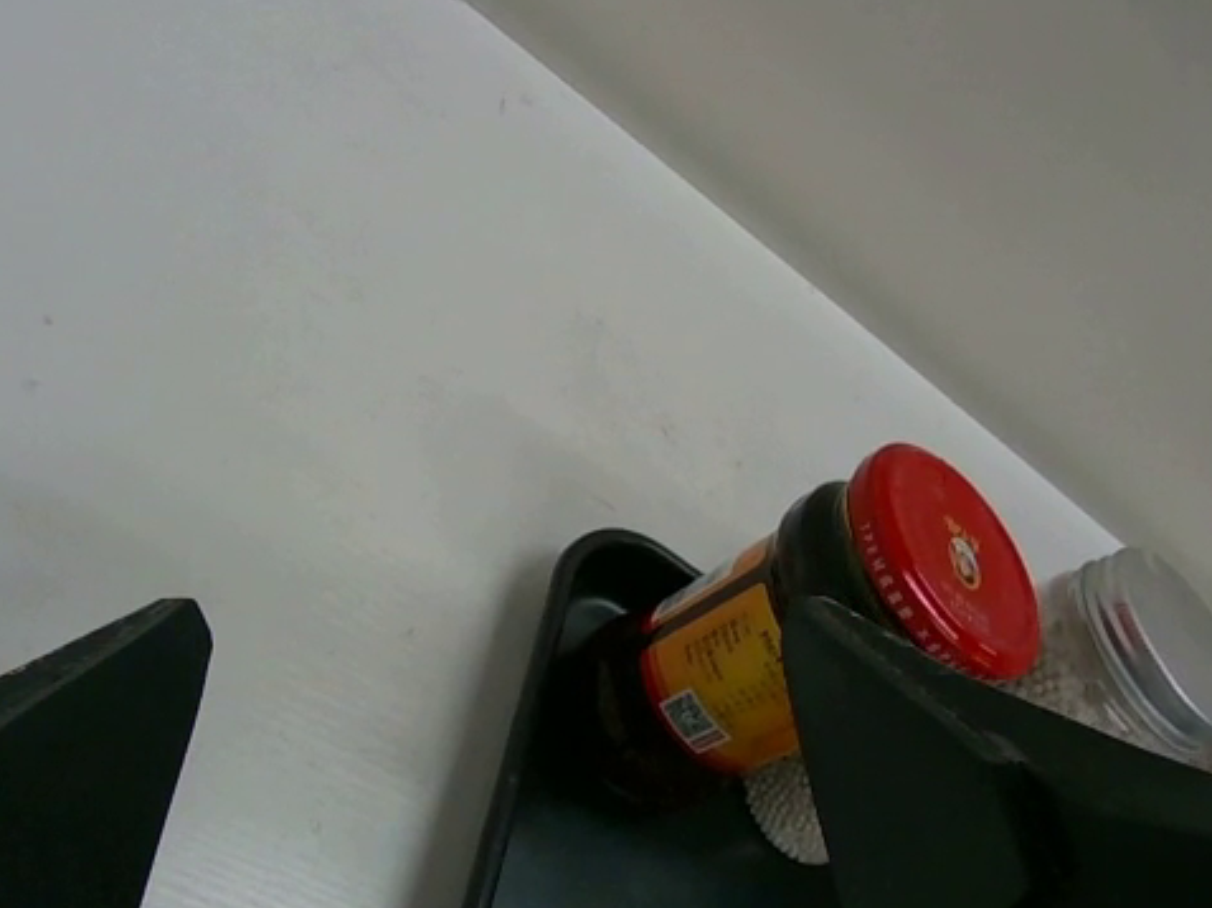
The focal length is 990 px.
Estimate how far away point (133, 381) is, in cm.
29.2
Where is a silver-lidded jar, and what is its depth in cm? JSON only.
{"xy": [1134, 663], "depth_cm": 25.8}
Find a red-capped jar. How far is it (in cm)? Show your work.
Pixel: (683, 688)
Endpoints: (584, 701), (1010, 539)
Size in pixels = sqrt((1010 - 584)^2 + (701 - 539)^2) = 456 px
Physical size: about 13.2 cm
Distance from the camera = focal length * physical size / size in pixels = 990 * 13.2 / 456 = 28.7 cm
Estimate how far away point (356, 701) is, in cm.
28.4
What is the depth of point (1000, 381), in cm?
67.0
